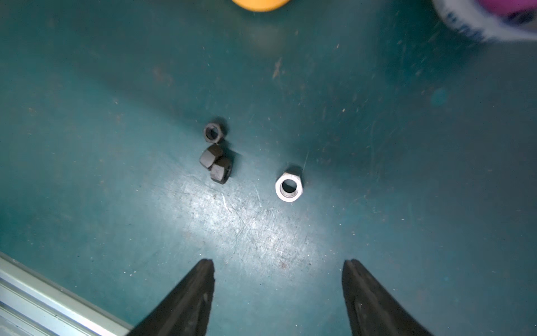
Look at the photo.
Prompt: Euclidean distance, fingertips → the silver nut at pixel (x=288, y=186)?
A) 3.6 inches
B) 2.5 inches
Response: A

